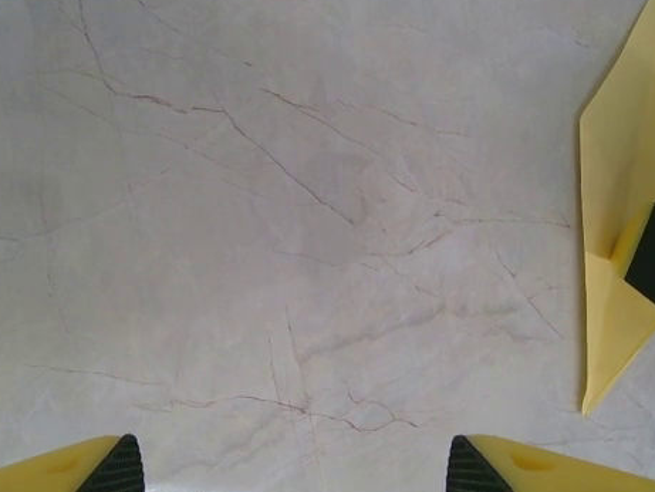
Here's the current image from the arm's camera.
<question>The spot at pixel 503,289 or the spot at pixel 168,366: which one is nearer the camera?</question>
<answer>spot at pixel 168,366</answer>
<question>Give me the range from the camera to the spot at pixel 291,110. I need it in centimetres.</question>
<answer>18.4</answer>
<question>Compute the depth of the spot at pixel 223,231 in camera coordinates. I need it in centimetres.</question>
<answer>17.4</answer>
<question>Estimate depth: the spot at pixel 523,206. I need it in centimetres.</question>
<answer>24.2</answer>
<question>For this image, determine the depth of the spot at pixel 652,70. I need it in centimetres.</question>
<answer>28.3</answer>
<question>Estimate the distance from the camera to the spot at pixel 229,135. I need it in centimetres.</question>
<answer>17.3</answer>
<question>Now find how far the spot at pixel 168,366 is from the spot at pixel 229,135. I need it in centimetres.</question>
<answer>7.4</answer>
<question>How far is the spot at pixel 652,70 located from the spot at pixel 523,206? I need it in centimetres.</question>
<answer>11.1</answer>
